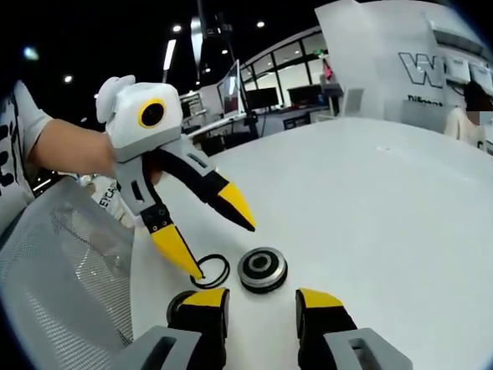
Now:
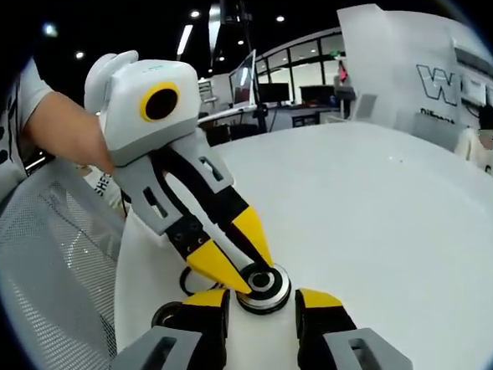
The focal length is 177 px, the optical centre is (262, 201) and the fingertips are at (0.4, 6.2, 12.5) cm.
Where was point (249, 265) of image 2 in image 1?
[249, 252]
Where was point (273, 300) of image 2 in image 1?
[270, 278]
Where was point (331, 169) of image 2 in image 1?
[321, 164]
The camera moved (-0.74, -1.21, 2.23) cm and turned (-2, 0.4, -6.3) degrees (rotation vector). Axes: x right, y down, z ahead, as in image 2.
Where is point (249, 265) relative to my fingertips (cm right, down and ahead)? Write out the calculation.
Same point in image 1: (249, 252)
Lens distortion: too large to triangulate
Depth: about 13.4 cm
Right of the camera: about -1.0 cm
Down from the camera: about 5.1 cm
From the fingertips = (right, down, depth) - fingertips = (-1.0, 5.1, 13.4) - (0.4, 6.2, 12.5) = (-1.4, -1.1, 0.9) cm
Is that point where the fingertips would close? maybe
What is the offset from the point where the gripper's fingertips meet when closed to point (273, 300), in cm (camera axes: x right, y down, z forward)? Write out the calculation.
Same point in image 1: (270, 278)
Lens distortion: too large to triangulate
Depth: about 10.7 cm
Right of the camera: about 0.7 cm
Down from the camera: about 6.7 cm
From the fingertips = (right, down, depth) - fingertips = (0.7, 6.7, 10.7) - (0.4, 6.2, 12.5) = (0.3, 0.5, -1.8) cm
Is that point where the fingertips would close? yes
